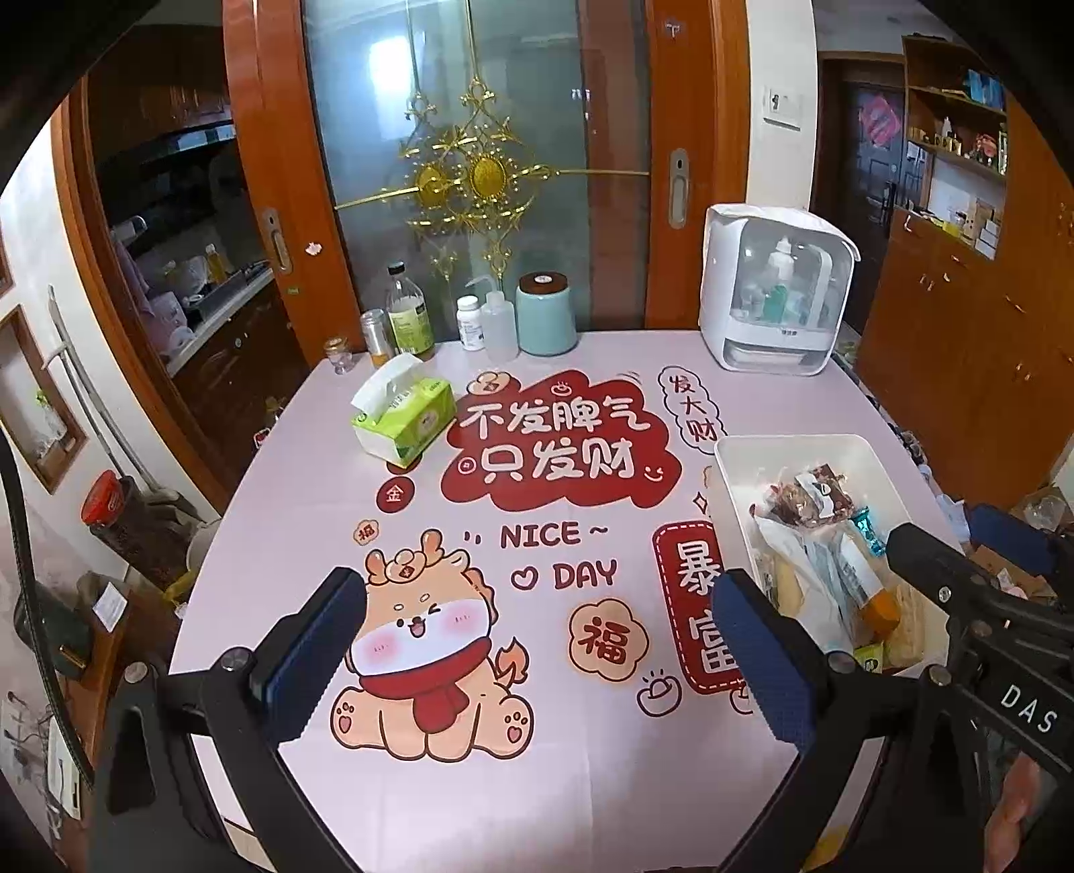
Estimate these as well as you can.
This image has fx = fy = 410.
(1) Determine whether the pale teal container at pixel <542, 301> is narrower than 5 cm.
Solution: no
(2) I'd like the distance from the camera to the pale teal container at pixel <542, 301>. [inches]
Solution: 26.4 in
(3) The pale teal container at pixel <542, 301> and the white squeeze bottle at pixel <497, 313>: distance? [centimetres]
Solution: 8.1 cm
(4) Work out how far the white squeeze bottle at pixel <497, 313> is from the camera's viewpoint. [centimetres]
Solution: 68.6 cm
